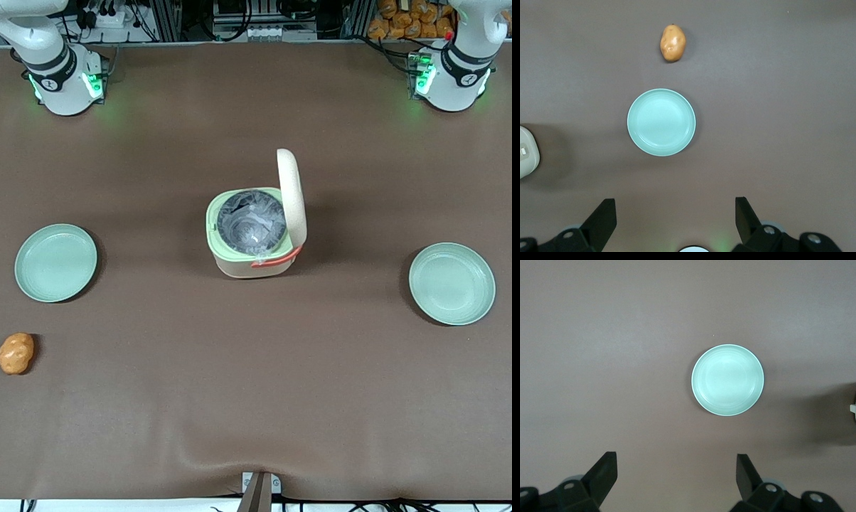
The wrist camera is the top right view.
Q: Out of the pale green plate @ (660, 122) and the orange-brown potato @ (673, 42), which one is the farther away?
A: The pale green plate.
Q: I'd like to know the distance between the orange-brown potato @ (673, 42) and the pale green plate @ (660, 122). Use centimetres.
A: ~22.3 centimetres.
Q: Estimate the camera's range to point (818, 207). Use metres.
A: ~0.671 metres.
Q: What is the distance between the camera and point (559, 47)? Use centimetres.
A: ~56.7 centimetres.
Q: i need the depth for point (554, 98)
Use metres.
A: ~0.591 metres.
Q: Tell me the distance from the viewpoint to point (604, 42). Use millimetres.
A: ~568 millimetres.
